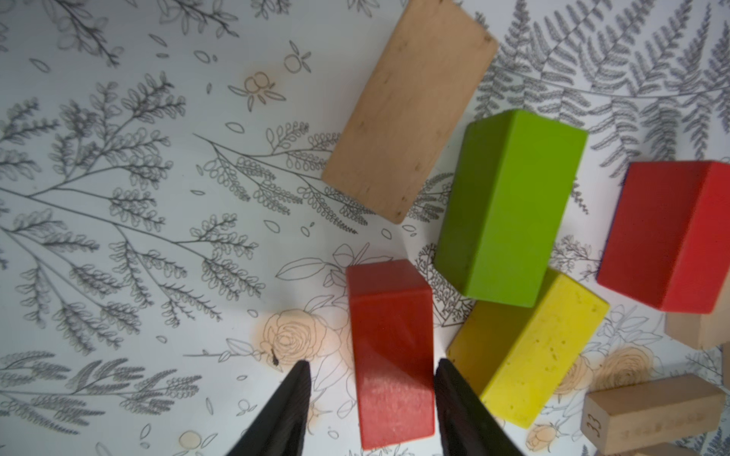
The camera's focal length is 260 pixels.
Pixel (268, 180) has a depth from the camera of 0.101 metres.
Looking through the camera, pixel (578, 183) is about 0.122 metres away.
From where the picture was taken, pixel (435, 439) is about 0.139 metres away.
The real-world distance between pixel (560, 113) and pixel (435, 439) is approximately 0.165 metres.
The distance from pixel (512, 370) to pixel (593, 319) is 0.038 metres.
